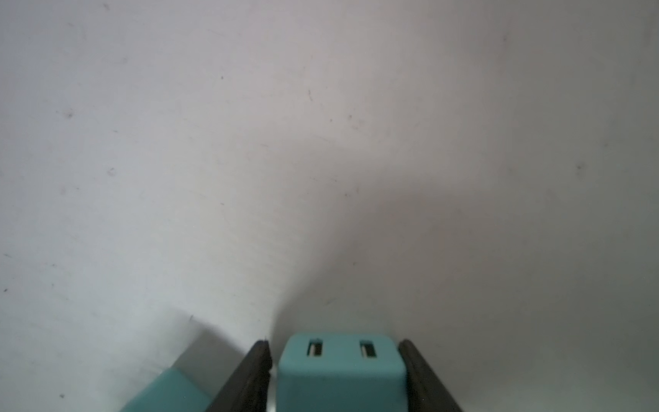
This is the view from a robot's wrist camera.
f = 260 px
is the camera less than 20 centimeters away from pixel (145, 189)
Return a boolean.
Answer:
true
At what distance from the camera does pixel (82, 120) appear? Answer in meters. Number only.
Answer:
0.101
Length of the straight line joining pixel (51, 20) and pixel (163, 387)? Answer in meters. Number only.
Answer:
0.138
